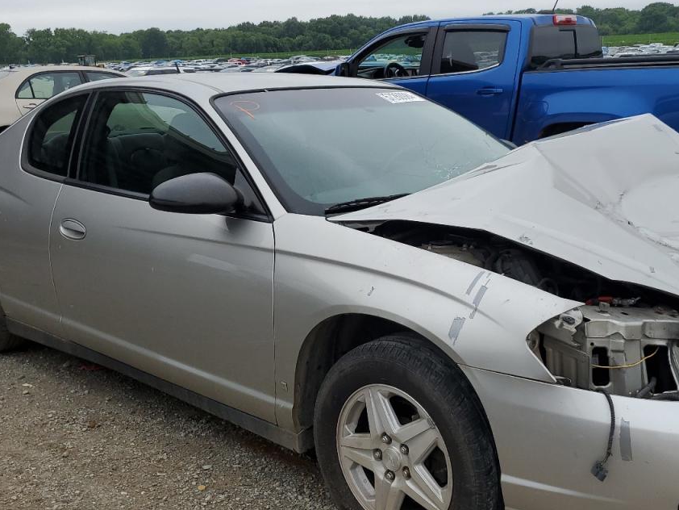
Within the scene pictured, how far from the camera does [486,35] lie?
7155mm

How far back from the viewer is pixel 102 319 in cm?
363

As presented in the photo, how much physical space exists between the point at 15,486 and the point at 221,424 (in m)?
0.88

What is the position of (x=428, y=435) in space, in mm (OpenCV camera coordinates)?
(278, 560, 2422)

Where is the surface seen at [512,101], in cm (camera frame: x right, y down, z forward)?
(154, -137, 685)

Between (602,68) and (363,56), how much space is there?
251 centimetres

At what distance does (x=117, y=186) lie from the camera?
362cm

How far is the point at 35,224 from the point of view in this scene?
3.93 meters

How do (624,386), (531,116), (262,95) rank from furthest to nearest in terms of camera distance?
(531,116) > (262,95) > (624,386)

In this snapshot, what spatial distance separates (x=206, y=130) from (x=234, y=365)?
0.98 metres

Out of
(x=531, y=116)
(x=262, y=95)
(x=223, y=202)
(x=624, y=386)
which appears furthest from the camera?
(x=531, y=116)

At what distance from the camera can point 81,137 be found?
12.7 feet

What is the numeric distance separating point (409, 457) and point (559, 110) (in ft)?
15.6

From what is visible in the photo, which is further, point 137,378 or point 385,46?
point 385,46

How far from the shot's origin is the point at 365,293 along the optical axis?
8.30 feet

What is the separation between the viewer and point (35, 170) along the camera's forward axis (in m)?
4.08

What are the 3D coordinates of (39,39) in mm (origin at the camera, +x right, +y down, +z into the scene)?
(-16231, -11762, 43939)

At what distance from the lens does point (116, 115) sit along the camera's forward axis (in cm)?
379

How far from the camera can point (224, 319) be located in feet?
9.96

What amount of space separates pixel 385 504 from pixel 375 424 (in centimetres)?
27

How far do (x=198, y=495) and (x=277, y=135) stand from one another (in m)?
1.46

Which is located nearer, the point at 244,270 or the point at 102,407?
the point at 244,270

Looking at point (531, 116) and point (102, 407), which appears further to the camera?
point (531, 116)
